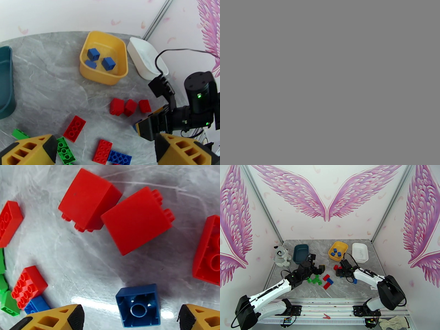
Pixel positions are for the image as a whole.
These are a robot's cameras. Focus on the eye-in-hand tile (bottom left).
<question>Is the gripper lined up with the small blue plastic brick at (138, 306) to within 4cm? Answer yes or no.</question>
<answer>Yes.</answer>
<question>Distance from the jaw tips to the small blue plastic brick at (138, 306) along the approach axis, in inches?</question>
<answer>I'd say 0.8in.</answer>
